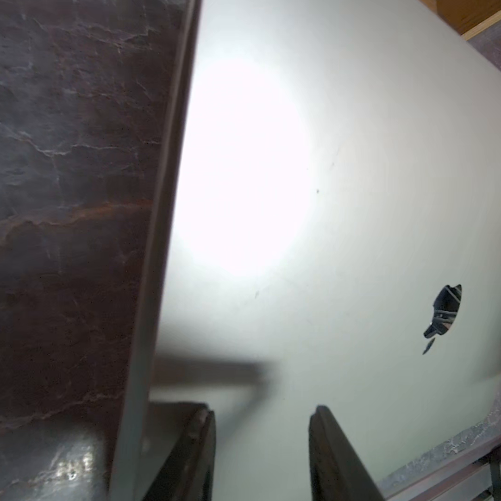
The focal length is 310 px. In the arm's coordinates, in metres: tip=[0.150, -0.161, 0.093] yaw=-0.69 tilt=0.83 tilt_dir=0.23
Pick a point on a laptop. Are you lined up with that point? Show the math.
Laptop: pixel (371, 183)
Going straight down, the gripper lands at: (251, 415)
Offset right in the picture ≈ 0.032 m
Offset up in the picture ≈ 0.072 m
Picture right, in the arm's axes = (cos(yaw), sin(yaw)) = (cos(-0.69), sin(-0.69)) = (0.771, -0.637)
Picture up, in the arm's axes = (-sin(yaw), cos(yaw)) = (0.637, 0.771)
Move = offset right * picture right + offset up * picture up = 0.032 * (0.771, -0.637) + 0.072 * (0.637, 0.771) = (0.071, 0.035) m
Target = tip + move = (0.150, -0.161) + (0.071, 0.035) = (0.221, -0.126) m
Distance to move = sqrt(0.071^2 + 0.035^2) = 0.079 m
Lined up (within 0.02 m)? 0.079 >= 0.02, so no
